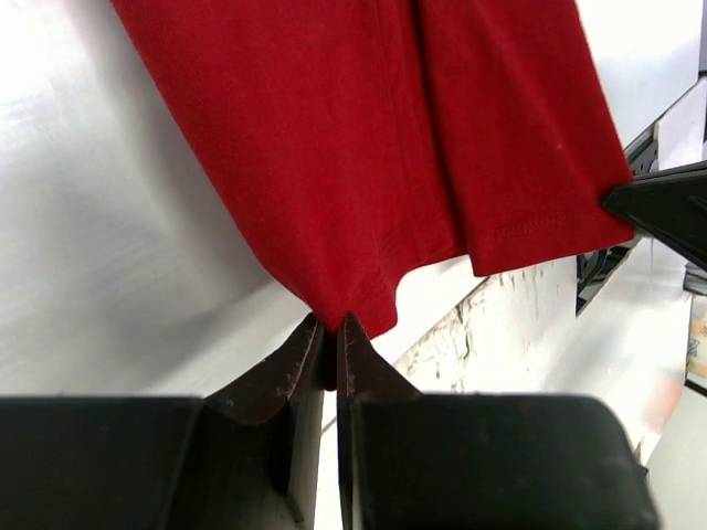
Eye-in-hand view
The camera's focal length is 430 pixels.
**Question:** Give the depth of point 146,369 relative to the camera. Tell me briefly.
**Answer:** The camera is separated from point 146,369 by 16.3 cm.

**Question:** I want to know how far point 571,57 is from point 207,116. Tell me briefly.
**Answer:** The real-world distance between point 571,57 and point 207,116 is approximately 17.9 cm.

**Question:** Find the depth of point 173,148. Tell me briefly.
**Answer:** The range from the camera to point 173,148 is 15.5 cm.

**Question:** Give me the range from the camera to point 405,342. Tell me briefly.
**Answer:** Seen from the camera, point 405,342 lies at a depth of 26.0 cm.

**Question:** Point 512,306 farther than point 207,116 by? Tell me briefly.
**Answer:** Point 512,306 is more remote from the camera than point 207,116 by 19.8 cm.

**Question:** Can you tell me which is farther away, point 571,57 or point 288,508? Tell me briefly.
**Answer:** Between point 571,57 and point 288,508, the object deeper in the scene is point 571,57.

